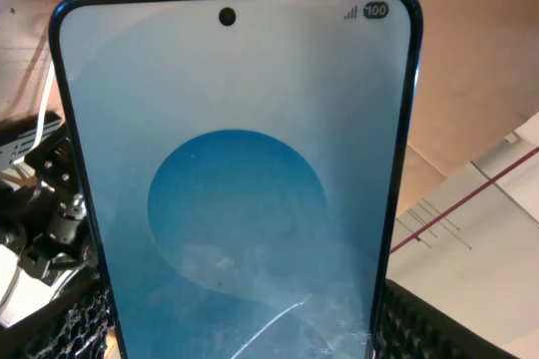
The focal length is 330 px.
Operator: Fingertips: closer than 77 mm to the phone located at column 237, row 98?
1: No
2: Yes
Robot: 2
